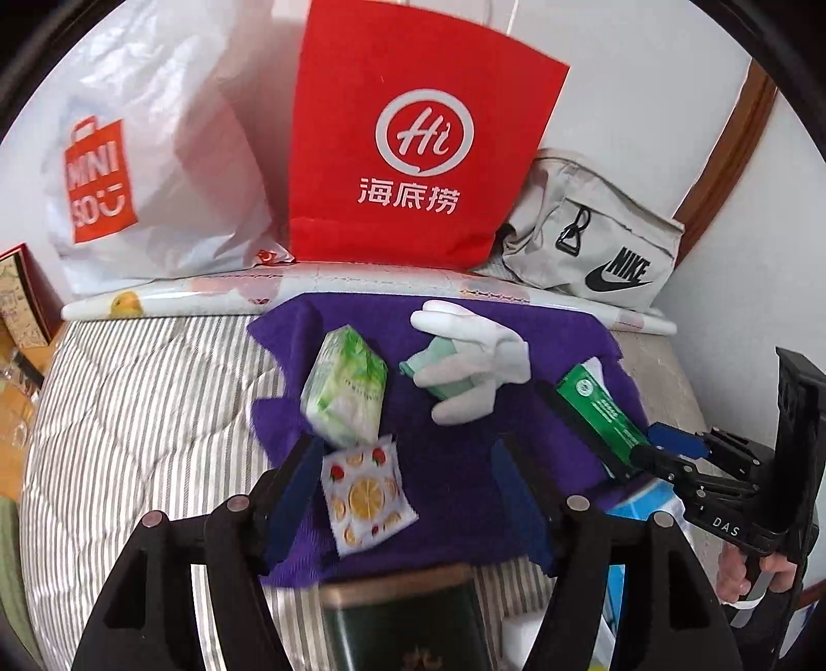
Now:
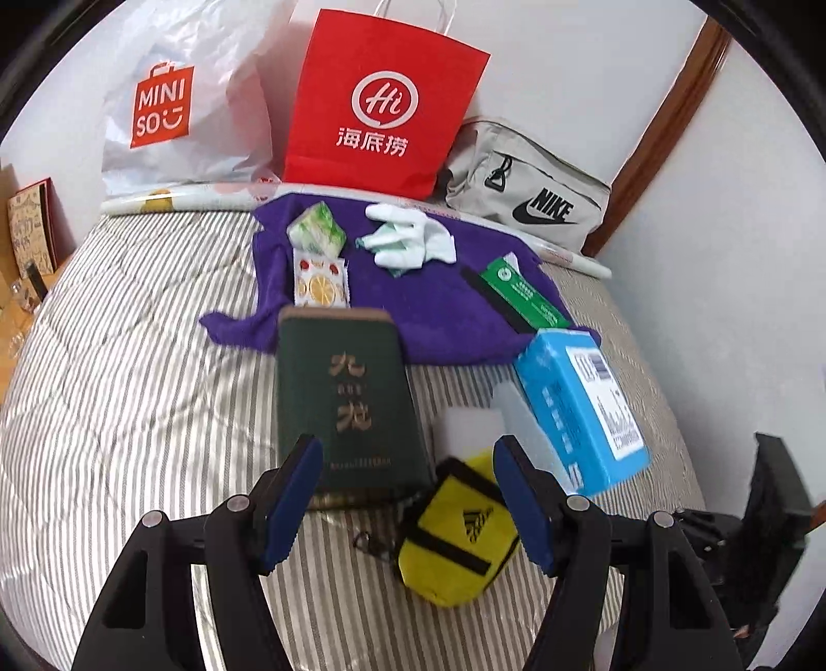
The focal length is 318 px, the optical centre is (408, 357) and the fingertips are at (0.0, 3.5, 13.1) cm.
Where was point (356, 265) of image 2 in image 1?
[403, 406]
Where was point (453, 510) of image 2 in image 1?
out of view
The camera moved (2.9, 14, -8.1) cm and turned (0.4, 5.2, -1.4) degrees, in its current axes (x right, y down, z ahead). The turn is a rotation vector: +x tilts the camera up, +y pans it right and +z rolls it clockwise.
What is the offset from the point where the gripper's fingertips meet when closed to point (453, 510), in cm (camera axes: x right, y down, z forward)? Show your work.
Match in image 1: out of view, so can't triangulate
Depth ≈ 17.4 cm
Right of the camera ≈ 2.7 cm
Down from the camera ≈ 9.2 cm
Offset = (right, down, depth) − fingertips = (2.7, 9.2, 17.4) − (0.0, 3.5, 13.1) = (2.7, 5.7, 4.3) cm
Between the fingers? no
